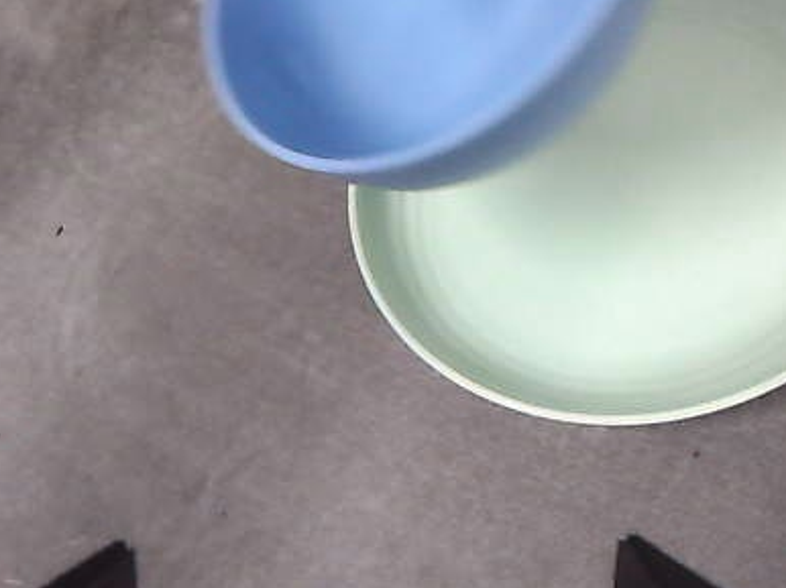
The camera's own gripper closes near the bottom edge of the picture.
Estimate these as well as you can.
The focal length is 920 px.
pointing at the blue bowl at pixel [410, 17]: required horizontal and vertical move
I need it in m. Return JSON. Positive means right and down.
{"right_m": 0.011, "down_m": -0.065}

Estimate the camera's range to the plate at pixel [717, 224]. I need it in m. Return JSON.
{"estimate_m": 0.322}

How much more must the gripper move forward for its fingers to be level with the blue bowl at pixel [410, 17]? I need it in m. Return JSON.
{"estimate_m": 0.209}

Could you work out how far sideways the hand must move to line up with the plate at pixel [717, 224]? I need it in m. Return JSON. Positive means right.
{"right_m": 0.119}

